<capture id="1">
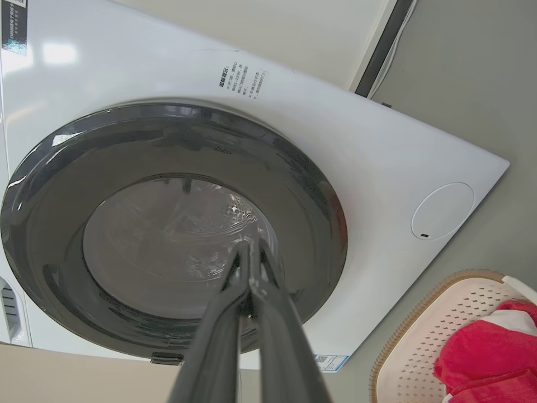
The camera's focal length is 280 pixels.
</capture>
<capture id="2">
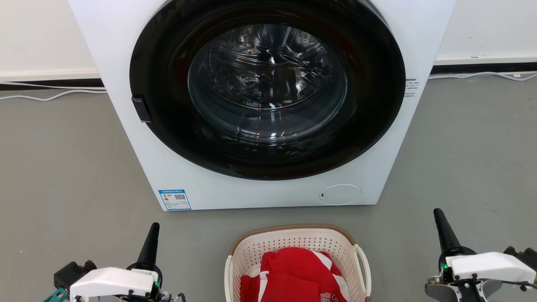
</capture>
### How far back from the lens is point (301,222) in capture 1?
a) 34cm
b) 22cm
a

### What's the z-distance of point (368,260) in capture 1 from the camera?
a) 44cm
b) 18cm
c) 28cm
a

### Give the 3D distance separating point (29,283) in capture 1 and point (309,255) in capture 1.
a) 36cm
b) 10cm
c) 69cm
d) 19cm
a

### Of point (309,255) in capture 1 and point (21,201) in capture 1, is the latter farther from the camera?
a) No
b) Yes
a

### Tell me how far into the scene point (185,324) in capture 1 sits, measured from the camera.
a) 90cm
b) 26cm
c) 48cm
c

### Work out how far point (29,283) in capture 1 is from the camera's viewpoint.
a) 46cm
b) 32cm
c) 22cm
b

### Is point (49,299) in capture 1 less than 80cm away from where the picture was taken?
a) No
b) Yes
b

